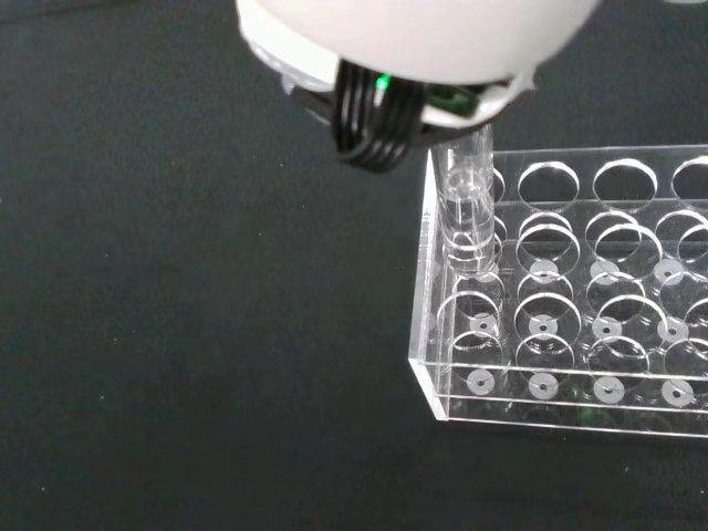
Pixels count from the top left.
How far back is the point at (x=112, y=104) relative to the point at (x=9, y=344), as seen by the camera? Reply in plain English. -> From the camera, the point at (x=112, y=104) is more distant than the point at (x=9, y=344) by 5.6 centimeters.
The point at (x=306, y=356) farther than the point at (x=618, y=498) by? Reply in plain English. -> With the point at (x=618, y=498) set to zero depth, the point at (x=306, y=356) sits at 5.1 centimeters.
Tell me the distance from the viewpoint to the point at (x=44, y=479). Reply in plain English. -> The point at (x=44, y=479) lies at roughly 29.8 centimeters from the camera.
Give the depth of the point at (x=540, y=135) relative to the camera. Reply in plain English. -> The estimated depth of the point at (x=540, y=135) from the camera is 31.6 centimeters.
The point at (x=377, y=341) is how far from the camera? Reply in plain English. -> In this image, the depth of the point at (x=377, y=341) is roughly 29.0 centimeters.
